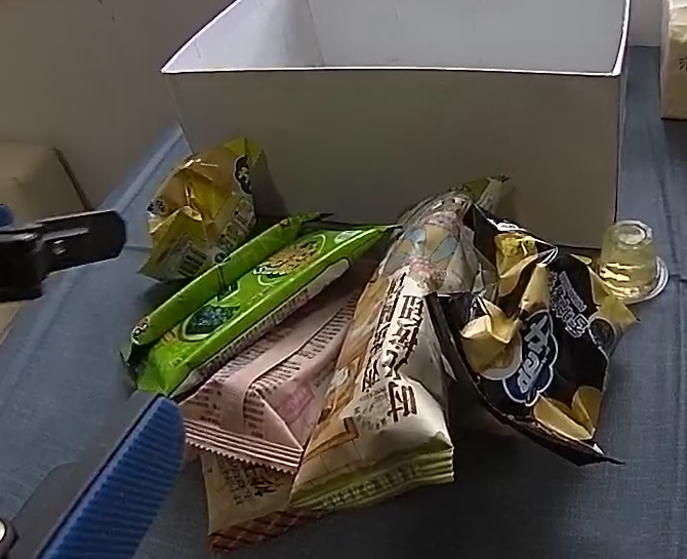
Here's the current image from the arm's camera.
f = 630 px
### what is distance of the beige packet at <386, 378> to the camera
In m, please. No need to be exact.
0.22 meters

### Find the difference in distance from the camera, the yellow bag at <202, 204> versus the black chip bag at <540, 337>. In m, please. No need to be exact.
0.14 meters

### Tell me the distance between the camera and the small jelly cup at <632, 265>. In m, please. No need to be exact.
0.32 meters

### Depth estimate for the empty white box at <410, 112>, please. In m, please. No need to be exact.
0.34 meters

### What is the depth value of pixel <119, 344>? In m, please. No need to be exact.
0.40 meters

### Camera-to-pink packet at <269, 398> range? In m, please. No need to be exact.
0.26 meters

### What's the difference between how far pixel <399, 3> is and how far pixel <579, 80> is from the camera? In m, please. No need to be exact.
0.22 meters

